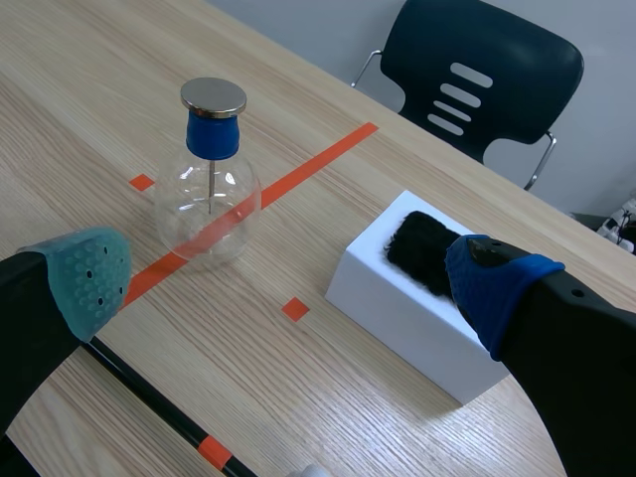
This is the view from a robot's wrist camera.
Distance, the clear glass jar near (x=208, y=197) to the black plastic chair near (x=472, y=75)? 882 mm.
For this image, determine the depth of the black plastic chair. 963 mm.
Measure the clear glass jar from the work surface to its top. 153 mm.
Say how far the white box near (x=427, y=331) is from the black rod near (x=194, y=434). 184 mm.
